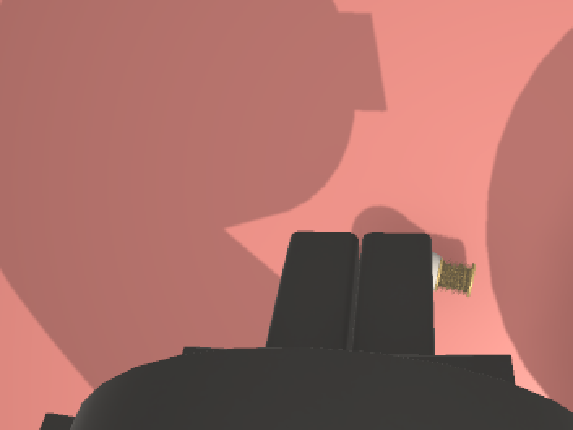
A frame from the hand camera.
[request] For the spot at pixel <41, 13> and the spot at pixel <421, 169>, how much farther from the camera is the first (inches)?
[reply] 1.7 inches.
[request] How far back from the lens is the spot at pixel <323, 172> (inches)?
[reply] 8.7 inches.
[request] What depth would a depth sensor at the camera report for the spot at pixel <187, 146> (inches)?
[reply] 9.3 inches.
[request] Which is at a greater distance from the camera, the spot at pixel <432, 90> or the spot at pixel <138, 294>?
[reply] The spot at pixel <138, 294>.
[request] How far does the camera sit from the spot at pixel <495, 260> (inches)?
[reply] 8.1 inches.
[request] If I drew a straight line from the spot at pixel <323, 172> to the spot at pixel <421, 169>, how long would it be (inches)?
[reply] 1.4 inches.
